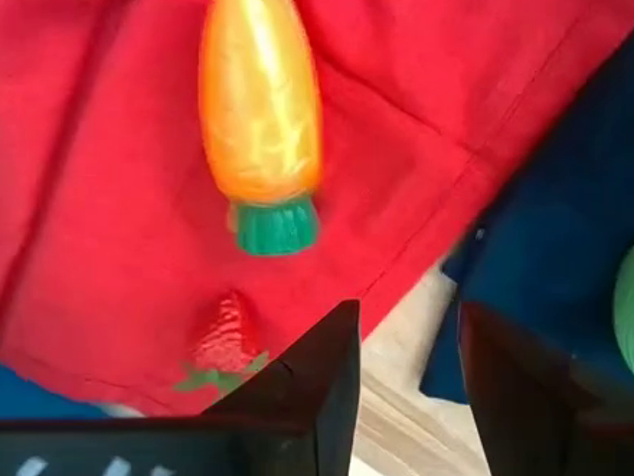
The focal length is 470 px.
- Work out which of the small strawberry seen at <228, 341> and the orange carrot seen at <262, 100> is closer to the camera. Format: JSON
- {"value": "orange carrot"}
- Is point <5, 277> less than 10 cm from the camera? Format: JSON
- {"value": false}
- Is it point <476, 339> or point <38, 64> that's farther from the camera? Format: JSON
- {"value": "point <38, 64>"}
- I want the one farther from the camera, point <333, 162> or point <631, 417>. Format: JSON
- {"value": "point <333, 162>"}
